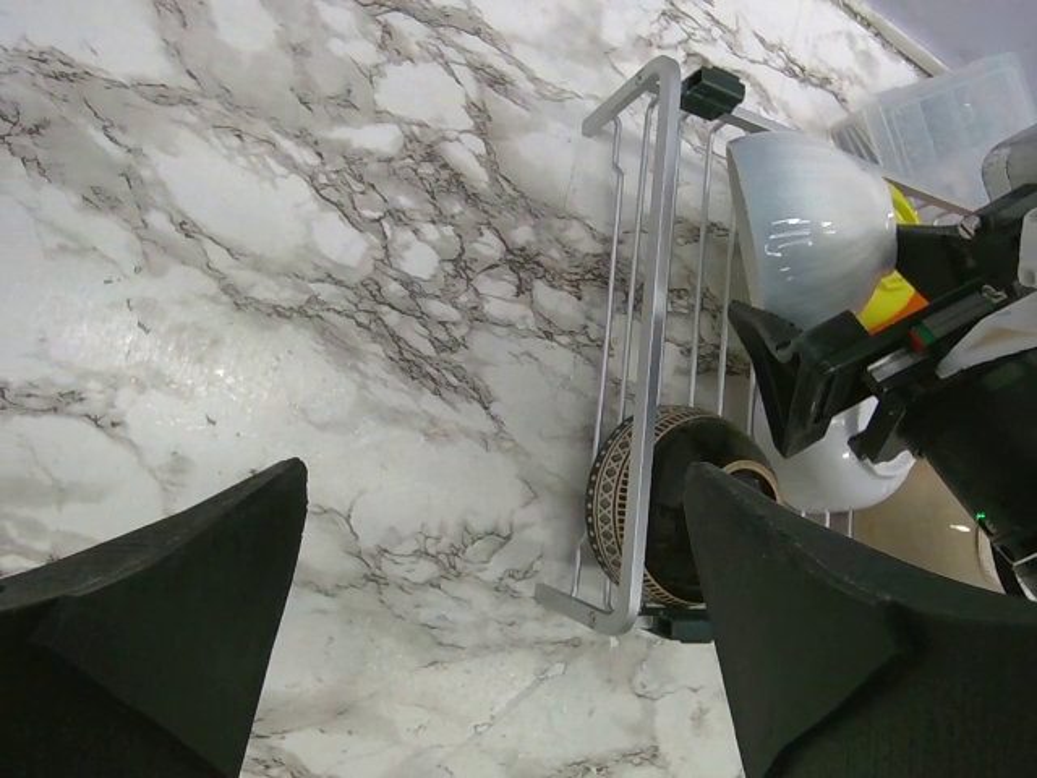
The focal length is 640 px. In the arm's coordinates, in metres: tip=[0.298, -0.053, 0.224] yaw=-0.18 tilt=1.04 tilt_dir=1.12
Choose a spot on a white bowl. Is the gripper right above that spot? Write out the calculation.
White bowl: pixel (815, 222)
Spot straight below the gripper: (350, 470)
Offset right in the picture ≈ 0.170 m
Offset up in the picture ≈ 0.107 m
Picture right, in the arm's axes = (cos(yaw), sin(yaw)) = (cos(-0.18), sin(-0.18)) = (0.984, -0.179)
Picture up, in the arm's axes = (-sin(yaw), cos(yaw)) = (0.179, 0.984)
Move = offset right × picture right + offset up × picture up = 0.170 × (0.984, -0.179) + 0.107 × (0.179, 0.984) = (0.186, 0.075) m
Target = tip + move = (0.298, -0.053) + (0.186, 0.075) = (0.484, 0.022) m
Distance to move = √(0.186² + 0.075²) = 0.201 m
Lined up (within 0.02 m)? 0.201 ≥ 0.02, so no
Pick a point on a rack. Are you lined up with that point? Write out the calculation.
Rack: pixel (621, 608)
Spot straight below the gripper: (350, 470)
Offset right in the picture ≈ 0.113 m
Offset up in the picture ≈ -0.065 m
Picture right, in the arm's axes = (cos(yaw), sin(yaw)) = (cos(-0.18), sin(-0.18)) = (0.984, -0.179)
Picture up, in the arm's axes = (-sin(yaw), cos(yaw)) = (0.179, 0.984)
Move = offset right × picture right + offset up × picture up = 0.113 × (0.984, -0.179) + (-0.065) × (0.179, 0.984) = (0.100, -0.084) m
Target = tip + move = (0.298, -0.053) + (0.100, -0.084) = (0.398, -0.137) m
Distance to move = √(0.100² + (-0.084)²) = 0.131 m
Lined up (within 0.02 m)? 0.131 ≥ 0.02, so no
